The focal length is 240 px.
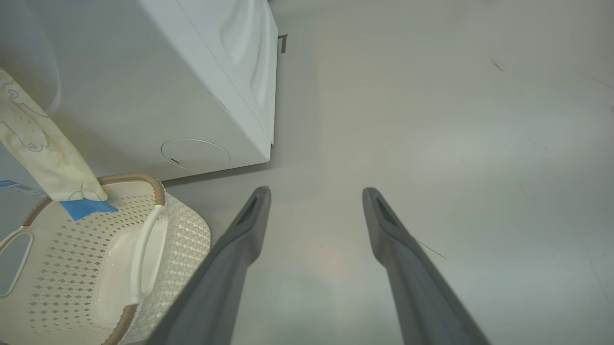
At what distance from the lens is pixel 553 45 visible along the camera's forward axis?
434 mm

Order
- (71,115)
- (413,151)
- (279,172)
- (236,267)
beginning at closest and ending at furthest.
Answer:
(236,267) < (71,115) < (413,151) < (279,172)

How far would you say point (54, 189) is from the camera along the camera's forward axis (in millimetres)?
331

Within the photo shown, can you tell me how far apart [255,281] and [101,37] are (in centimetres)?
35.8

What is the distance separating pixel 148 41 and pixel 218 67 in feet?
0.298

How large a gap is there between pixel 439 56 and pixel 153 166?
618 mm

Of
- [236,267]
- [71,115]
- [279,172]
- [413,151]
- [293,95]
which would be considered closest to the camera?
[236,267]

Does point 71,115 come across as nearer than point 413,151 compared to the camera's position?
Yes

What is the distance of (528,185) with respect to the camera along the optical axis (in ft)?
1.111

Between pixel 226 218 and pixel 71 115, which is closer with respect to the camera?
pixel 71 115

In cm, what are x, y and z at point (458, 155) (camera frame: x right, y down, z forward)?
(25.5, -6.0, 39.0)

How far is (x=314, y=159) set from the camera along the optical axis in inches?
18.21

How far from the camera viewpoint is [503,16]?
502 millimetres

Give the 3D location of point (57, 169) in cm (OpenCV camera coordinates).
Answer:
(-35.3, -3.2, 31.9)

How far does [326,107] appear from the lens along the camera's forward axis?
1.700 feet

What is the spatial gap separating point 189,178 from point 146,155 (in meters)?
0.138

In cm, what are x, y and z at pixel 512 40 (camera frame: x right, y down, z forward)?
(42.9, -31.7, 46.6)

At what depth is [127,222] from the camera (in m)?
0.458

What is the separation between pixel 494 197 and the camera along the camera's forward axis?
13.60 inches

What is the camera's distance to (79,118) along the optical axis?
0.300 m

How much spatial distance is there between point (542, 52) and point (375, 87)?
0.330m

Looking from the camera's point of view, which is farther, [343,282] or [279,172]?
[279,172]

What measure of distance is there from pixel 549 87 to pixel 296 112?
0.480 metres
